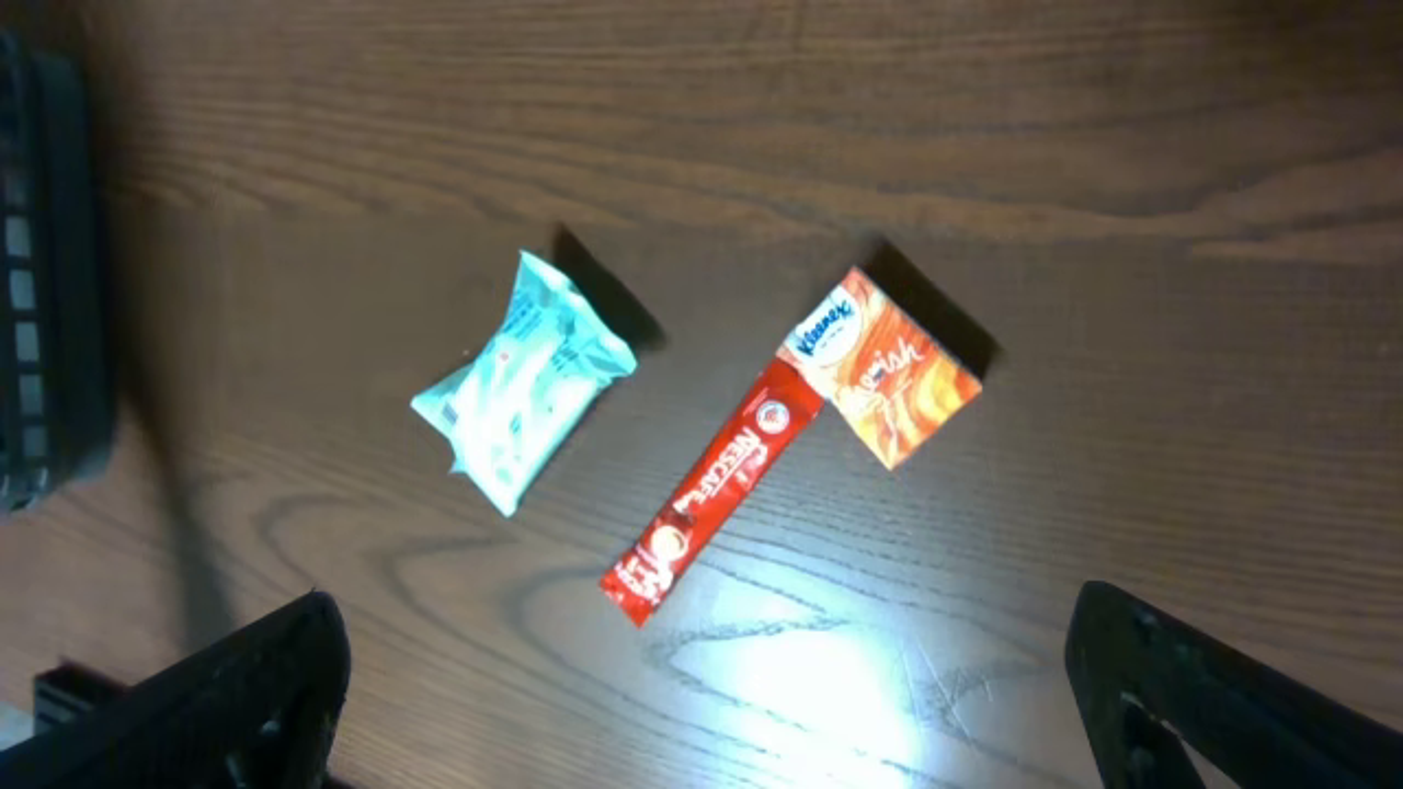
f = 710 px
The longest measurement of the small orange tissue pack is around 6.8 cm.
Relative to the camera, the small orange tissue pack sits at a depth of 29.5 cm.
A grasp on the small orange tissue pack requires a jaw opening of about 4.7 cm.
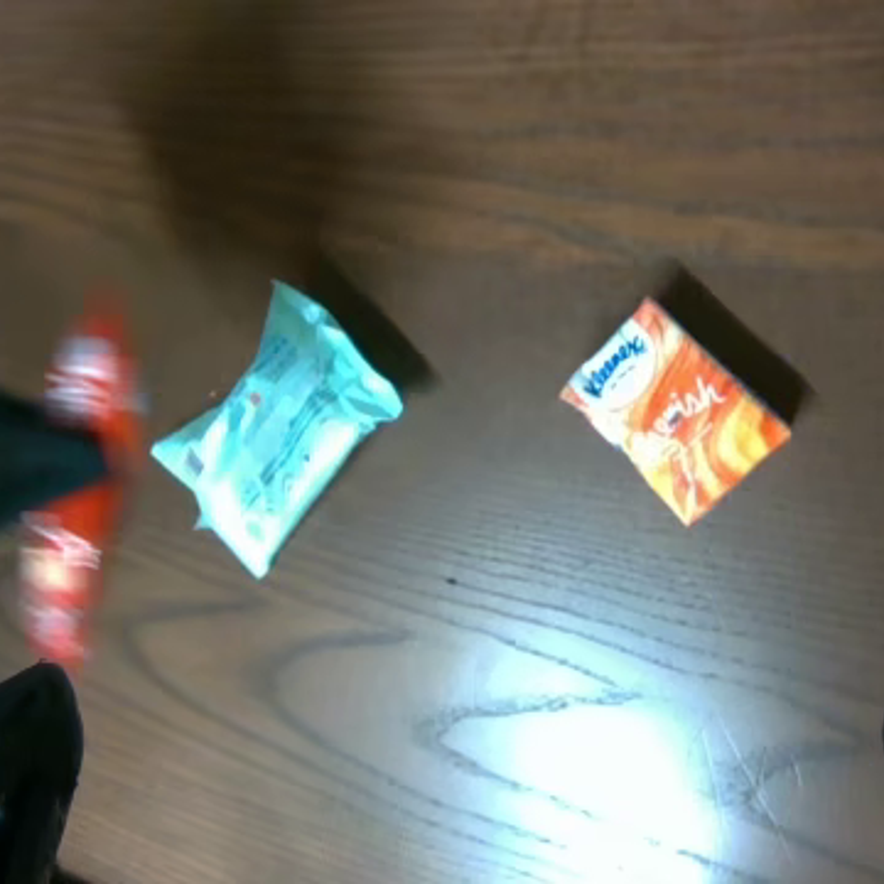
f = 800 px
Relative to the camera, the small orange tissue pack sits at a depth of 29.4 cm.
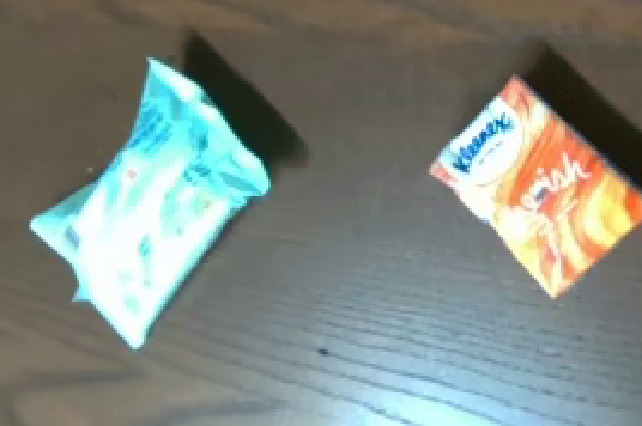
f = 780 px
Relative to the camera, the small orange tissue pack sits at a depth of 29.5 cm.
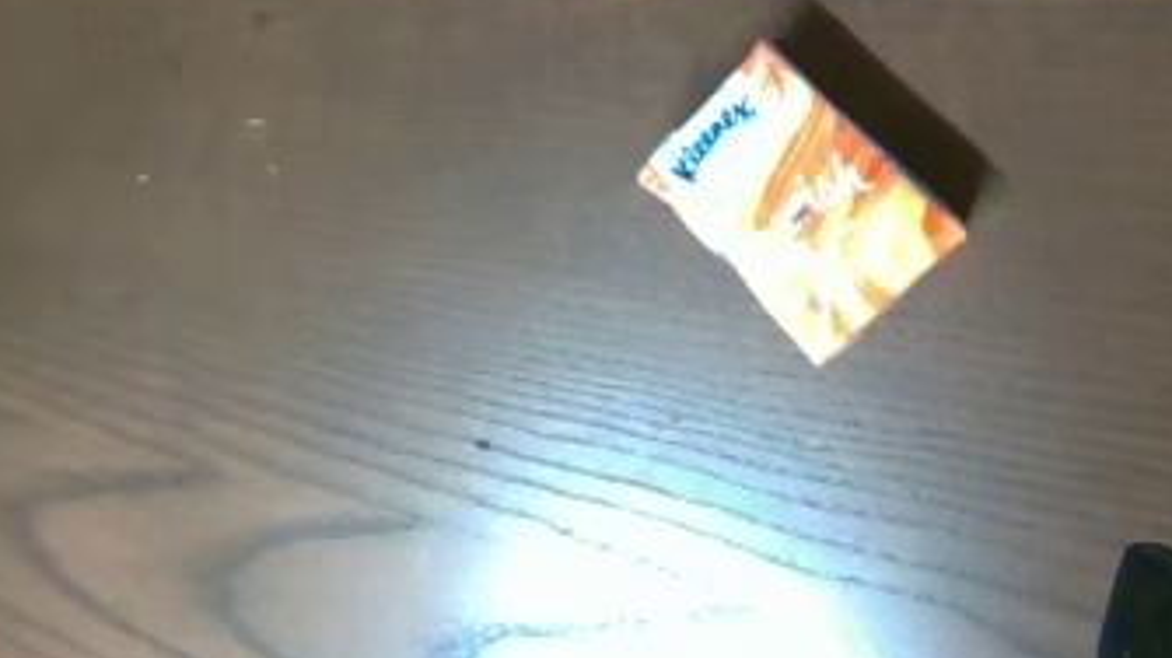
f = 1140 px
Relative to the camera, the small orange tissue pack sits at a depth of 29.5 cm.
